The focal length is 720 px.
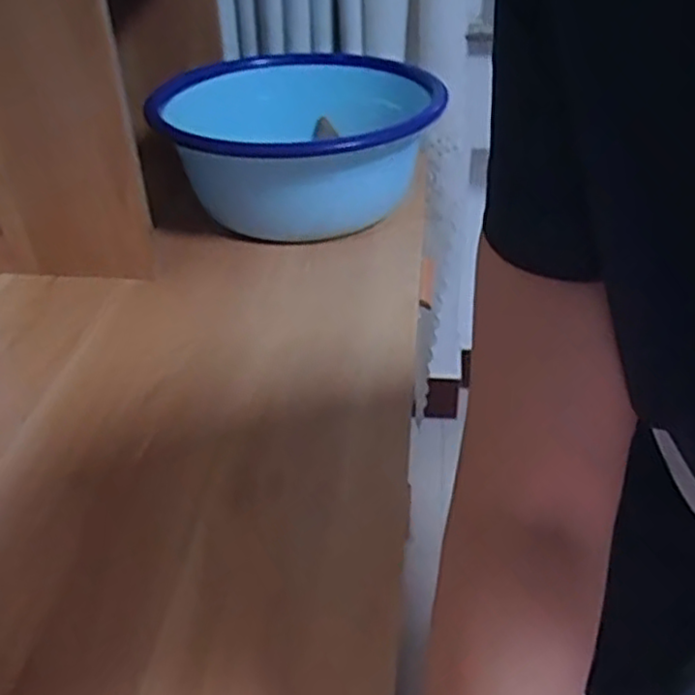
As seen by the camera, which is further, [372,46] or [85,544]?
[372,46]

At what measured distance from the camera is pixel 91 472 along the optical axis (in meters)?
0.606

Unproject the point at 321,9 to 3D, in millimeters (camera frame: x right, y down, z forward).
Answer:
(-38, -505, 1075)

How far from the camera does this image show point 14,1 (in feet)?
2.107

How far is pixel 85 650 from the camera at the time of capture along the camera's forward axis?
0.480 metres

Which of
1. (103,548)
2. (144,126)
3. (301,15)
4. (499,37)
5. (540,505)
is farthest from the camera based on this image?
(301,15)

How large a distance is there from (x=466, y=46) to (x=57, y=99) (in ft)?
2.262

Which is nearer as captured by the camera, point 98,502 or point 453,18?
point 98,502

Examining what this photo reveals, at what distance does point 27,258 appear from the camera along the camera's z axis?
2.971 ft

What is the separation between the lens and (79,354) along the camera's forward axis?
0.746 metres

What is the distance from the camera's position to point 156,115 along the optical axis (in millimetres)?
928

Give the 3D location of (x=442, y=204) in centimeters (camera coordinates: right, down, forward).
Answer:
(17.2, -25.7, 129.6)

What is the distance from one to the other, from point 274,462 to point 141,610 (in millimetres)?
164

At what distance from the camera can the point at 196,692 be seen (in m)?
0.448

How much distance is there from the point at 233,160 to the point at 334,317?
206mm

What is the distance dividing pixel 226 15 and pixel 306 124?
19.4 cm

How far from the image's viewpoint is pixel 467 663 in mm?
307

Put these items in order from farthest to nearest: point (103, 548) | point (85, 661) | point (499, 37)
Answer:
point (103, 548)
point (85, 661)
point (499, 37)

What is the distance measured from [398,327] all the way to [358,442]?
0.573 feet

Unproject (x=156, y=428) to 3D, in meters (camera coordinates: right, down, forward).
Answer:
(-0.173, 0.073, 0.652)

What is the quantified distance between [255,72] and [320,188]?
0.301 m

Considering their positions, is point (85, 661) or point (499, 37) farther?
point (85, 661)

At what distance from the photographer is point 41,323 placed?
0.787 meters
